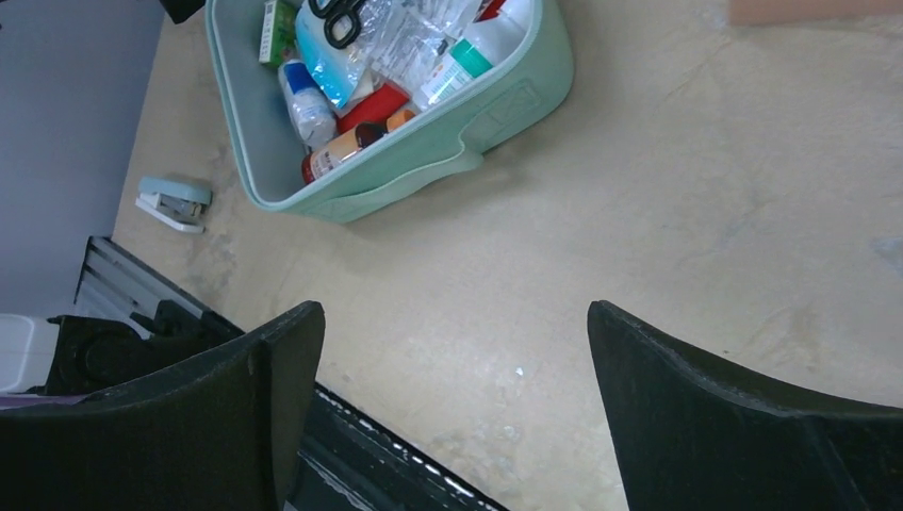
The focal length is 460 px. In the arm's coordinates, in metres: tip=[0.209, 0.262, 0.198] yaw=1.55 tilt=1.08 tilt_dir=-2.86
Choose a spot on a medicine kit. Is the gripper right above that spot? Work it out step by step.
Medicine kit: at (374, 37)
Going straight down, the gripper lands at: (592, 309)
Error right in the image ≈ -0.143 m
Error up in the image ≈ 0.204 m
Image right, in the arm's axes = (cos(yaw), sin(yaw)) = (cos(1.55), sin(1.55)) = (0.021, 1.000)
Image up, in the arm's axes = (-sin(yaw), cos(yaw)) = (-1.000, 0.021)
Move = error right * image right + error up * image up = -0.143 * (0.021, 1.000) + 0.204 * (-1.000, 0.021) = (-0.207, -0.139) m
New position = tip + move = (0.209, 0.262) + (-0.207, -0.139) = (0.002, 0.123) m
Length of the move = sqrt((-0.207)^2 + (-0.139)^2) = 0.249 m
Lined up (within 0.02 m)? 0.249 >= 0.02, so no
